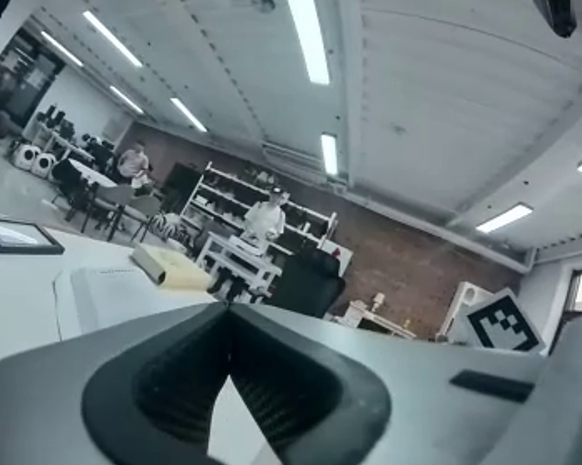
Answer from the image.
[request] Point to a black-framed tablet, then give the depth in m.
[reply] (15, 234), 0.29m
[request] Please report the distance between the lens and the spot at pixel (237, 122). Tell me briefly.
[reply] 4.53m.
[request] Can you see the book?
[reply] yes
